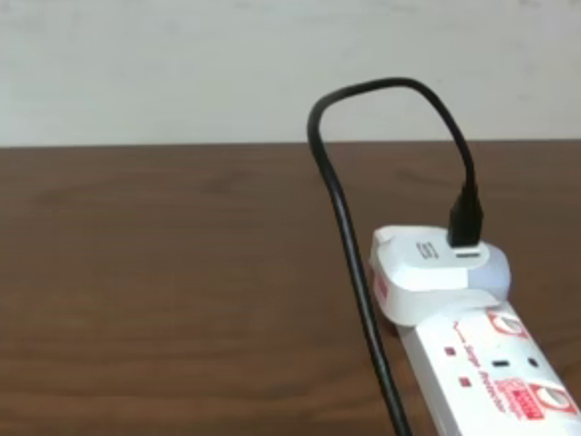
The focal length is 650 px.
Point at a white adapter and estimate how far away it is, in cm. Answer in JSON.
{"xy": [512, 425], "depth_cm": 28.3}
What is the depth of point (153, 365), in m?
0.350
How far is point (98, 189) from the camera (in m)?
0.536
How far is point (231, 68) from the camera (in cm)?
58.3
